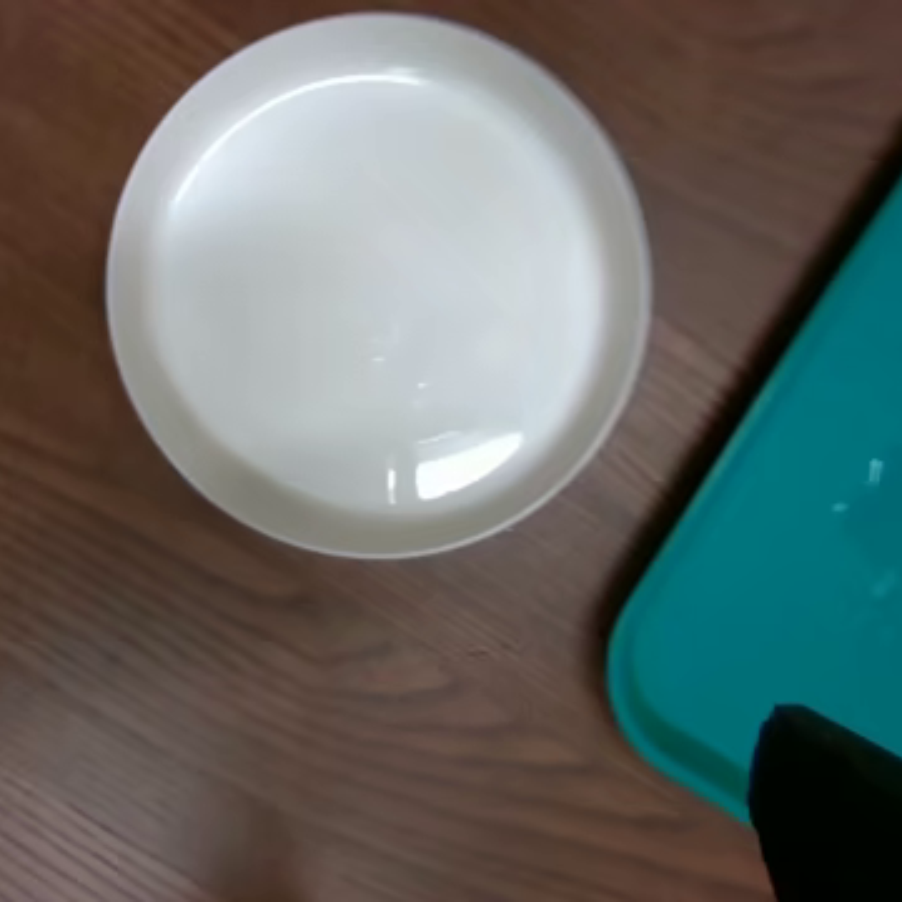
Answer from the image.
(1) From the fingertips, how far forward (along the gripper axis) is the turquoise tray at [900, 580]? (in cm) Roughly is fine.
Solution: 19
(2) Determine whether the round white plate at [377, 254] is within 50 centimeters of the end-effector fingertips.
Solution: Yes.
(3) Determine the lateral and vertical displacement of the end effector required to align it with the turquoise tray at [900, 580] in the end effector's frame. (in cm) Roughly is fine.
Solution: 21 right, 11 down
